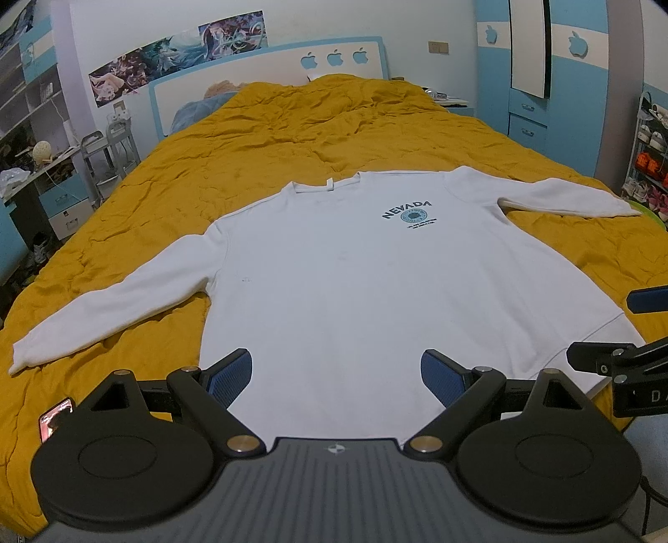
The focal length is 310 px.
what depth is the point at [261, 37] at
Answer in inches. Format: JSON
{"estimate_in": 56.1}
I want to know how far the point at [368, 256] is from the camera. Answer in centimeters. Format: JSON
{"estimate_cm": 41.9}
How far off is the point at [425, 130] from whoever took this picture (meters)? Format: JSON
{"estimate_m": 0.917}
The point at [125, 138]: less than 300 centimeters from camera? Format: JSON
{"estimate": true}
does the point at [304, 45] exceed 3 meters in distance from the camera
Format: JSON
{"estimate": false}
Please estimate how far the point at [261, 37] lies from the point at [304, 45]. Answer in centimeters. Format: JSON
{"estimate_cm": 27.4}
